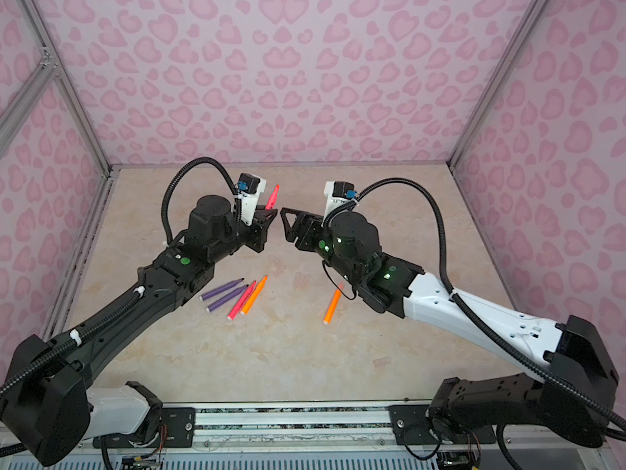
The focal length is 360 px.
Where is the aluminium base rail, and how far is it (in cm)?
(344, 418), 76.8 cm
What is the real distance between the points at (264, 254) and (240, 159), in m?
0.379
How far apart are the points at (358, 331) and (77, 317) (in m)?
0.695
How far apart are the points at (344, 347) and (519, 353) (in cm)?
48.0
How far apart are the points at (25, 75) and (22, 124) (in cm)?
15.0
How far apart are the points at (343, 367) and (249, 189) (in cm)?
48.6
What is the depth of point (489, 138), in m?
1.092
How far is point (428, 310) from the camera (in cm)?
52.4
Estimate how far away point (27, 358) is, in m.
0.418
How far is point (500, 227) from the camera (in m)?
1.050
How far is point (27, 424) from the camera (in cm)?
41.9
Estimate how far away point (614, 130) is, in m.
0.714
